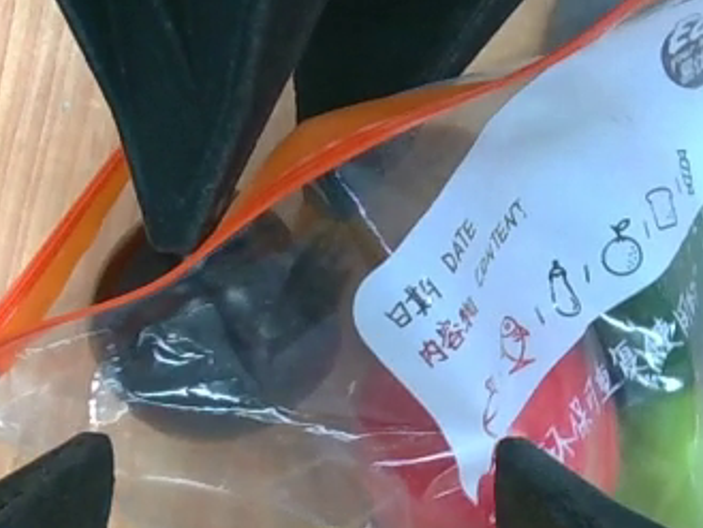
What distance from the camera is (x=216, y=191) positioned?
0.148m

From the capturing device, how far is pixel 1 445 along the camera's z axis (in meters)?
0.255

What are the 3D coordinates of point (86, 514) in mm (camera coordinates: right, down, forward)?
(-44, 41, 133)

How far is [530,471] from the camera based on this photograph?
12.6 cm

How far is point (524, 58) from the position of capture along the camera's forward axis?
29.5cm

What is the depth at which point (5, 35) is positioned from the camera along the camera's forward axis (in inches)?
10.13

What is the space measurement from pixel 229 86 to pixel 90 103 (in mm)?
147

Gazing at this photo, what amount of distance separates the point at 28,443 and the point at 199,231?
139mm

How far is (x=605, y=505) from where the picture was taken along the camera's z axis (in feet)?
0.355

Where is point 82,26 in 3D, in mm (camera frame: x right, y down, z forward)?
(-48, -42, 151)

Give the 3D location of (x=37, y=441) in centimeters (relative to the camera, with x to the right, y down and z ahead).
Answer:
(-9.9, 5.6, 25.6)

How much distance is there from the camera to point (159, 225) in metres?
0.158

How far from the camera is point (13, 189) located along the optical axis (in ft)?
0.845

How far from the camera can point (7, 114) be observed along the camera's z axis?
25.7cm

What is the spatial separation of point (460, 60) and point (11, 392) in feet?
0.555
